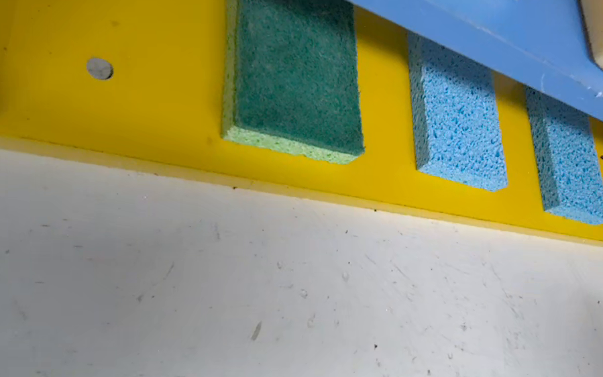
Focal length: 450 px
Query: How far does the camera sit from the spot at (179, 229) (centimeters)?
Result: 22.0cm
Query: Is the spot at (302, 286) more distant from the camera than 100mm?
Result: Yes
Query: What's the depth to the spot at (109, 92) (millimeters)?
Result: 215mm
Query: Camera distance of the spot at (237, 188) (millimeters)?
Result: 239mm
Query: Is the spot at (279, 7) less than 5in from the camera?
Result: No
